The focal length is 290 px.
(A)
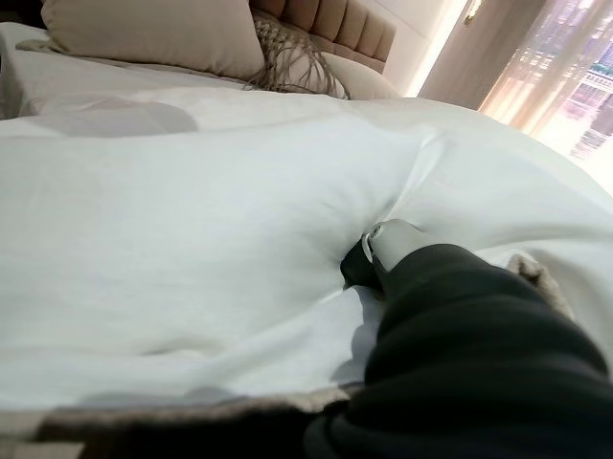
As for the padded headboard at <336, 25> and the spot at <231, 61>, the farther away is the padded headboard at <336, 25>.
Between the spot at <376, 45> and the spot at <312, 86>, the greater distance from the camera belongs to the spot at <376, 45>.
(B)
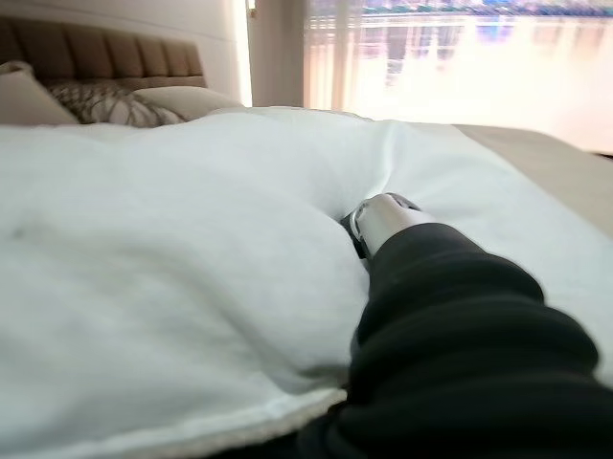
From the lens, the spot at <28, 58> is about 39.4 in away.
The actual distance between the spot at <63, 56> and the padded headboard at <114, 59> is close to 8.9 in.
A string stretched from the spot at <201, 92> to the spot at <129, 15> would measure 18.7 in.
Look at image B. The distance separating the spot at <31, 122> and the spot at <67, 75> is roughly 18.5 in.
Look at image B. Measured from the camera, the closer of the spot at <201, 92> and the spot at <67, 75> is the spot at <67, 75>.
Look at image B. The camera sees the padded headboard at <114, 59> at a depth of 51.1 in.
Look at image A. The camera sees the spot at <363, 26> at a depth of 59.5 in.
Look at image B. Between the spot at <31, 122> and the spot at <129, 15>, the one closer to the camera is the spot at <31, 122>.
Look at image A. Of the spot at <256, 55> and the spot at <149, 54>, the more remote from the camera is the spot at <256, 55>.
